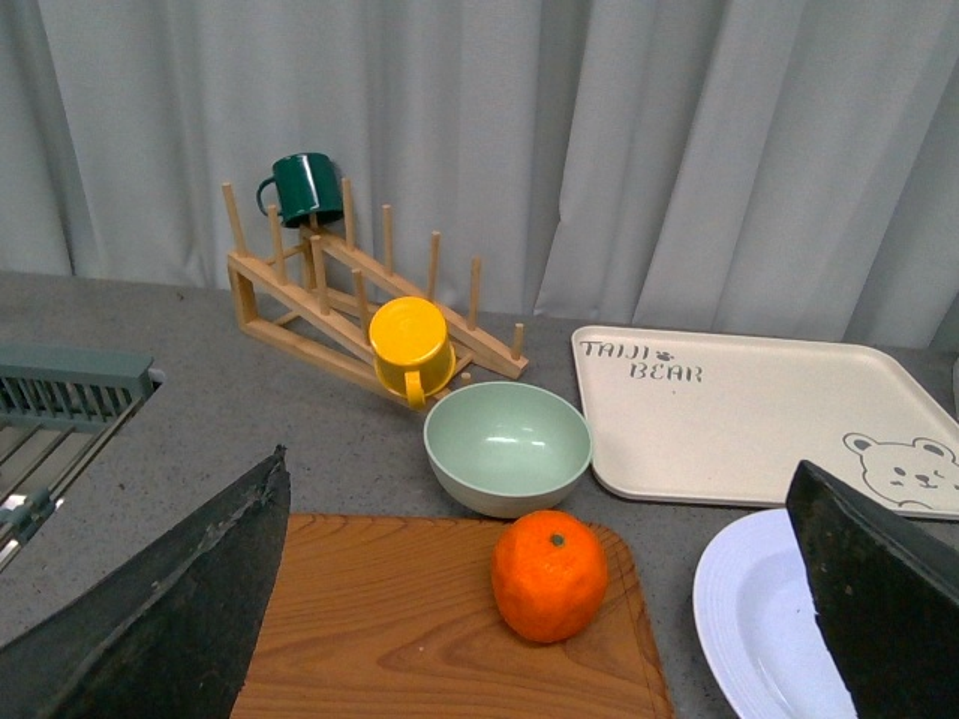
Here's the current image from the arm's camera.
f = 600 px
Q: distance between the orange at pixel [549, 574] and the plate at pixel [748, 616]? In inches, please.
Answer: The plate lies at a distance from the orange of about 6.1 inches.
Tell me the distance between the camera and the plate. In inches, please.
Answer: The z-distance from the camera to the plate is 15.7 inches.
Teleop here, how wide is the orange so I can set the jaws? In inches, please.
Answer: The real width of the orange is roughly 2.9 inches.
